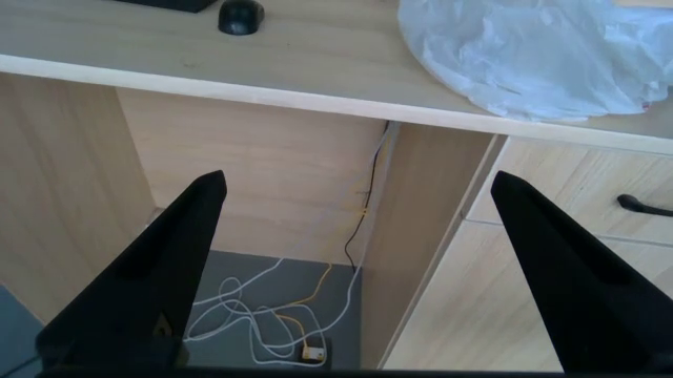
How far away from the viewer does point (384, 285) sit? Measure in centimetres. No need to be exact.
93 centimetres.
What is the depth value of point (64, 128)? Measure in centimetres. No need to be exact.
75 centimetres.
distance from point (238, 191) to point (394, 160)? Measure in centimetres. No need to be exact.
54 centimetres.
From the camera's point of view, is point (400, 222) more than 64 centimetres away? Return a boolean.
True
